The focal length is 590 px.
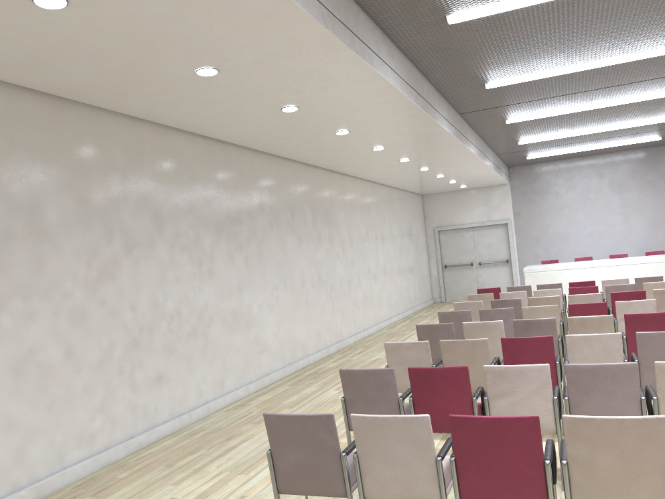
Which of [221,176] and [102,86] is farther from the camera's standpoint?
[221,176]

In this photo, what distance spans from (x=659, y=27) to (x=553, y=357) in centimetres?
420

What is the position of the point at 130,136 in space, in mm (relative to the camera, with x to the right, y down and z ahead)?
(-2203, -1233, 6487)

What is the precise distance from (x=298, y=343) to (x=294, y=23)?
249 inches

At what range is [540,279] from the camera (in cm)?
1441

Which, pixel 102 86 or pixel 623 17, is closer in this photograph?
pixel 102 86

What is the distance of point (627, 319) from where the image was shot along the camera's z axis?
608 centimetres

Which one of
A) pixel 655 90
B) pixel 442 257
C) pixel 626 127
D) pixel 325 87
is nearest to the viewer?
pixel 325 87

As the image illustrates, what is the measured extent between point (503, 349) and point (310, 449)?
258cm

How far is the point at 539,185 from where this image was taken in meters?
17.9

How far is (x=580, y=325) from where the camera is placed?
6.22 meters

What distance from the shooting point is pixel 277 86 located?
5904 millimetres

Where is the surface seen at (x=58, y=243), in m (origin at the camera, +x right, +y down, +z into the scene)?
(-2.50, -0.05, 5.44)

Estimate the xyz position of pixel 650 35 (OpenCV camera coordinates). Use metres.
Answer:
(3.76, -2.53, 7.01)

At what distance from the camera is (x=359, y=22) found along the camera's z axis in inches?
210

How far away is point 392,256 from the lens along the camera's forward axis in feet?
50.6

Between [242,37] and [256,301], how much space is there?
4792 millimetres

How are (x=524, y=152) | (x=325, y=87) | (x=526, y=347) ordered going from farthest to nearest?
(x=524, y=152), (x=325, y=87), (x=526, y=347)

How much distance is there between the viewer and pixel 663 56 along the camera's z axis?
7922 mm

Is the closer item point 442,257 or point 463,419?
point 463,419

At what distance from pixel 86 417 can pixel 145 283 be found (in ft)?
5.06

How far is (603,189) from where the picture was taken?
56.5ft

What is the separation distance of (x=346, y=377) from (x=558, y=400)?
63.3 inches
